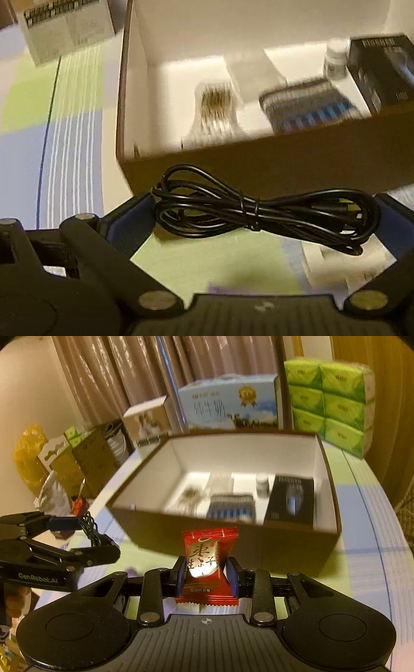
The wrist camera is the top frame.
What's the depth of the spot at x=84, y=95 in this frame, in cm? Return JSON.
=> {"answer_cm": 43.3}
How much distance lies between the spot at x=216, y=87 and the small white bottle located at x=337, y=56, point to point, in cm? Return JSON.
=> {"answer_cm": 14.1}
which one is more distant the spot at x=218, y=265 or the small white bottle located at x=337, y=56
Return JSON.
=> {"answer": "small white bottle located at x=337, y=56"}
Tell me how far into the scene the brown box located at x=274, y=156 sits, measured from the camera. Answer in cm. Return JSON.
=> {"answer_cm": 23.1}
